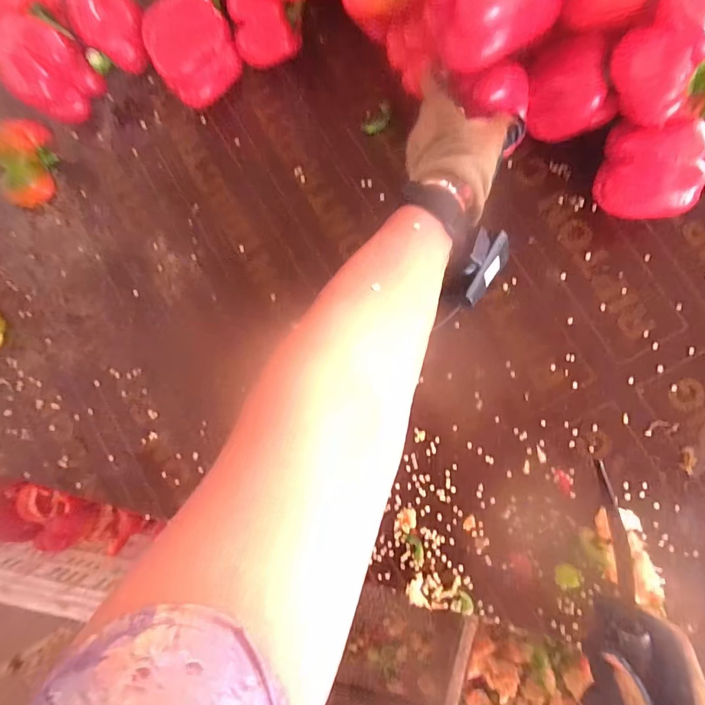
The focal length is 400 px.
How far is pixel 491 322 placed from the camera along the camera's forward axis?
413 millimetres

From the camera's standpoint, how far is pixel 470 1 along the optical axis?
29.2cm

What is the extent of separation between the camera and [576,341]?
1.311 feet

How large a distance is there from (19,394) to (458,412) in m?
0.513

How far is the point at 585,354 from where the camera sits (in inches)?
15.70

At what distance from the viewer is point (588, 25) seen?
310 millimetres

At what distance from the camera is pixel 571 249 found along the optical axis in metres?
0.401

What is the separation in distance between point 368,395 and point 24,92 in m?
0.516

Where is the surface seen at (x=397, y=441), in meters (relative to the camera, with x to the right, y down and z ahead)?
(0.026, 0.050, 0.229)

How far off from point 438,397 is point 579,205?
0.245m

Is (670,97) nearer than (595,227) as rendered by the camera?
Yes

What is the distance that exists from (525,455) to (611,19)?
1.258 feet

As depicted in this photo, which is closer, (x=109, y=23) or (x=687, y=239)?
(x=687, y=239)

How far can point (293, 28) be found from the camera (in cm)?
39.4

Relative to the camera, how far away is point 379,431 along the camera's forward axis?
0.225m

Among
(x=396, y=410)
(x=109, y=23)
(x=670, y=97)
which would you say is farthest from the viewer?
(x=109, y=23)

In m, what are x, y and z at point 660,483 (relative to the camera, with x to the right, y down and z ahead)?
(0.300, 0.127, 0.382)

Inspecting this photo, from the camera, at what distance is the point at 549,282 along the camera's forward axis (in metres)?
0.403

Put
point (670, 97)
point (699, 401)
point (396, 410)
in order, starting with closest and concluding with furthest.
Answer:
1. point (396, 410)
2. point (670, 97)
3. point (699, 401)

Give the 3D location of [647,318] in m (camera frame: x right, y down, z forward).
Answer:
(0.296, -0.034, 0.390)

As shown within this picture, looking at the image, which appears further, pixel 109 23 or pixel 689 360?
pixel 109 23

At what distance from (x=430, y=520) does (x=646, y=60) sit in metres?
0.441

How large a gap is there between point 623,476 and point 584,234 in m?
0.245
